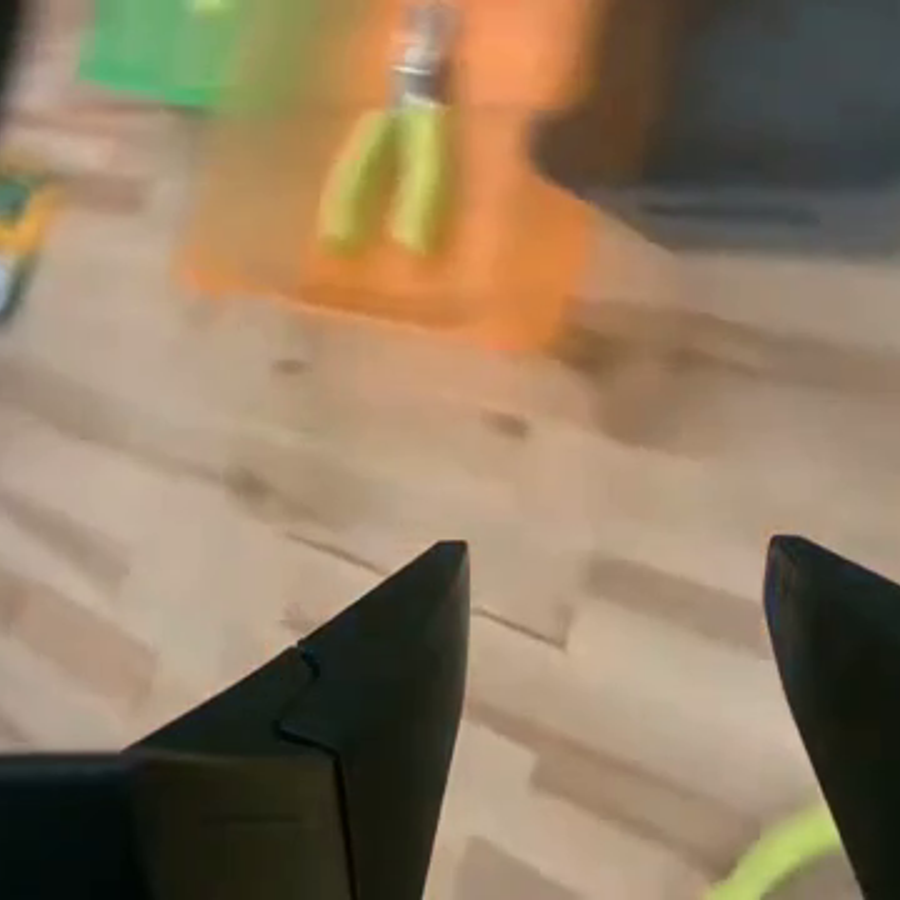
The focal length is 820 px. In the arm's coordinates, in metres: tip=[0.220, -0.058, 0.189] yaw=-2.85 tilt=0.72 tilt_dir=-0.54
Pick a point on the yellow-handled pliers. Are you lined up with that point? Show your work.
Yellow-handled pliers: pixel (406, 128)
Going straight down, the gripper lands at: (890, 575)
Gap right in the picture ~ -0.202 m
Gap up in the picture ~ 0.212 m
Picture right, in the arm's axes = (cos(yaw), sin(yaw)) = (cos(-2.85), sin(-2.85)) = (-0.958, -0.287)
Picture up, in the arm's axes = (-sin(yaw), cos(yaw)) = (0.287, -0.958)
Move = gap right * picture right + gap up * picture up = -0.202 * (-0.958, -0.287) + 0.212 * (0.287, -0.958) = (0.254, -0.145) m
New position = tip + move = (0.220, -0.058) + (0.254, -0.145) = (0.474, -0.203) m
Length of the move = sqrt(0.254**2 + (-0.145)**2) = 0.292 m
Lined up (within 0.02 m)? 0.292 >= 0.02, so no
